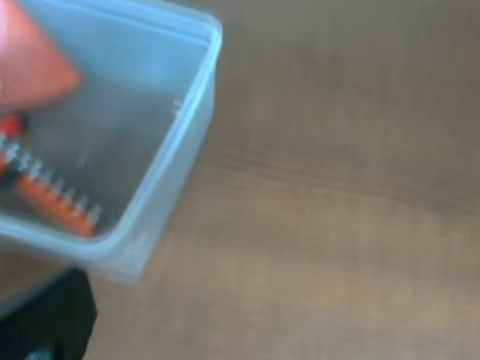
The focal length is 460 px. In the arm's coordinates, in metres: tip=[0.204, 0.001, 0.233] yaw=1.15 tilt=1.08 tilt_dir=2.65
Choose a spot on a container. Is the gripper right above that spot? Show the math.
Container: pixel (117, 137)
Going straight down, the gripper lands: below the picture
Error right in the picture ≈ -0.132 m
Error up in the picture ≈ 0.194 m
Picture right, in the arm's axes = (cos(yaw), sin(yaw)) = (cos(1.15), sin(1.15)) = (0.408, 0.913)
Picture up, in the arm's axes = (-sin(yaw), cos(yaw)) = (-0.913, 0.408)
Move = error right × picture right + error up × picture up = -0.132 × (0.408, 0.913) + 0.194 × (-0.913, 0.408) = (-0.231, -0.041) m
Target = tip + move = (0.204, 0.001) + (-0.231, -0.041) = (-0.027, -0.040) m
Distance to move = √((-0.231)² + (-0.041)²) = 0.235 m
Lined up (within 0.02 m)? 0.235 ≥ 0.02, so no
